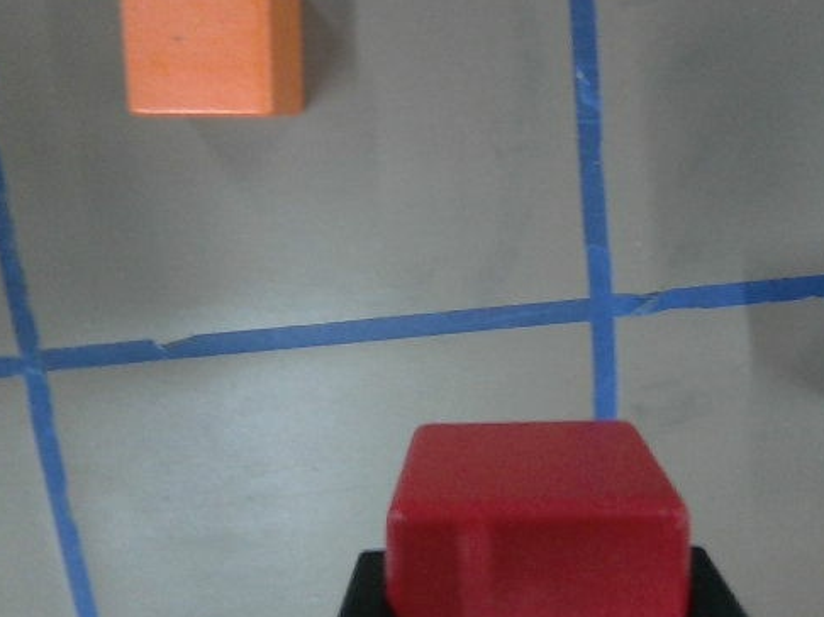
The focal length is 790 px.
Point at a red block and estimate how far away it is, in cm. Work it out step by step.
Position in the image: (538, 561)
Endpoints: (387, 567), (687, 567)
Apparent size = 687 − 387 = 300 px
Real size ≈ 4.9 cm
Distance from the camera = focal length × real size / apparent size = 790 × 4.9 / 300 = 12.9 cm
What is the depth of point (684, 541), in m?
0.129
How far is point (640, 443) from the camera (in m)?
0.160
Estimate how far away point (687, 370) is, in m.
0.337
